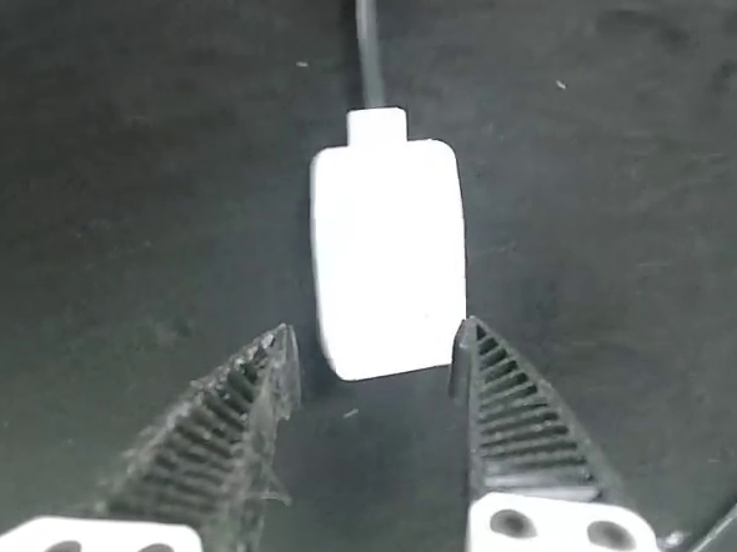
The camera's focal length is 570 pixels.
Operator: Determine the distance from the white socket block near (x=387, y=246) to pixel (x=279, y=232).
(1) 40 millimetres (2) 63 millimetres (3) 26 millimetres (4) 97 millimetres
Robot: (3) 26 millimetres
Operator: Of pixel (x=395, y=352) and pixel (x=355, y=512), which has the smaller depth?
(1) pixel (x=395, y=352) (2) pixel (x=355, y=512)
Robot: (1) pixel (x=395, y=352)
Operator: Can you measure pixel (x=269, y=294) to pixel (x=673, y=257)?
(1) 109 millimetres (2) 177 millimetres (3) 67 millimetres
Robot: (1) 109 millimetres
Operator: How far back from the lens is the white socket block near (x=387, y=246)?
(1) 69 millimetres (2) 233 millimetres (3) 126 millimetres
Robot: (3) 126 millimetres
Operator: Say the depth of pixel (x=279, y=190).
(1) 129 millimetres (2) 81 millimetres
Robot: (1) 129 millimetres
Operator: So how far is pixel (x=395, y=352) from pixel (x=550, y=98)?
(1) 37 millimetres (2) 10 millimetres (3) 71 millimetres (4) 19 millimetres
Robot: (3) 71 millimetres
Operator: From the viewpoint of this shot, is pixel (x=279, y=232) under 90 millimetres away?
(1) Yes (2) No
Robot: (2) No
